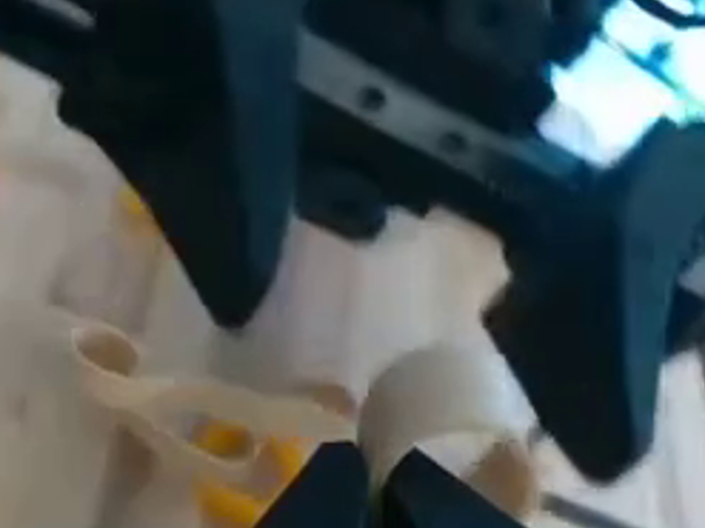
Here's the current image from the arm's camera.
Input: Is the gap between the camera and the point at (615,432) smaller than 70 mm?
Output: No
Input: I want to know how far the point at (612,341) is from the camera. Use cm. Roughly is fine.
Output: 15 cm
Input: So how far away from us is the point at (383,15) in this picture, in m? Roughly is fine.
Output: 0.19 m
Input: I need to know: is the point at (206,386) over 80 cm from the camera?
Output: No
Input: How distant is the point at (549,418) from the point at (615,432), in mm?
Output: 18 mm
